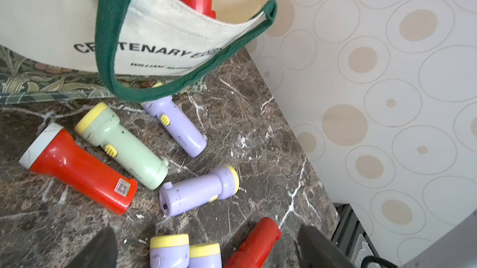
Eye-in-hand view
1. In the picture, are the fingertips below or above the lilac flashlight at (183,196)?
The fingertips appear below the lilac flashlight at (183,196) in the picture.
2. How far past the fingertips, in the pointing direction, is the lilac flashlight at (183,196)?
I'd say 6 inches.
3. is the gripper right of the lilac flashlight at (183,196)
yes
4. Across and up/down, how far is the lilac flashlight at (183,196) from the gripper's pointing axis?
The gripper should go 1 inch left and 6 inches down.
